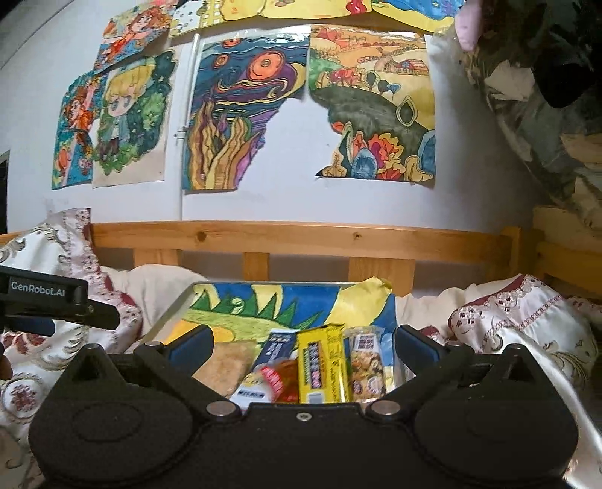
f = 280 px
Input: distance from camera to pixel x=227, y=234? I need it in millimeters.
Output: about 495 mm
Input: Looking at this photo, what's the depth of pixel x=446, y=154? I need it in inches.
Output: about 19.2 in
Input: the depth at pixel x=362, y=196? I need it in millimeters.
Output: about 525 mm
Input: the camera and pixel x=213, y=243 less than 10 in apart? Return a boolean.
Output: false
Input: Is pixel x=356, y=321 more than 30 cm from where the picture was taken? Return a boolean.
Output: true
